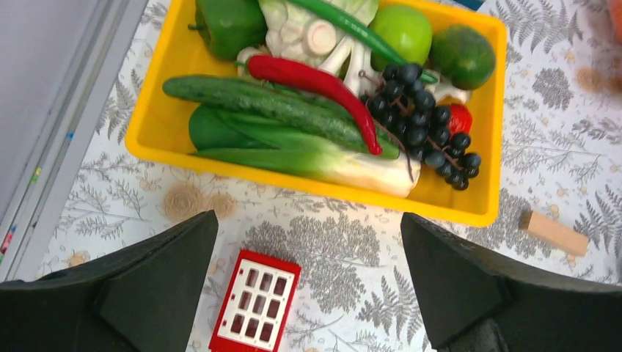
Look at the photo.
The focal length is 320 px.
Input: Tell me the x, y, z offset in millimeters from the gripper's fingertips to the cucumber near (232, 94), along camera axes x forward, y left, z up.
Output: 127, 68, 93
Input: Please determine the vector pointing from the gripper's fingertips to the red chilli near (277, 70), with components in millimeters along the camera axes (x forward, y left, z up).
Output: 152, 31, 123
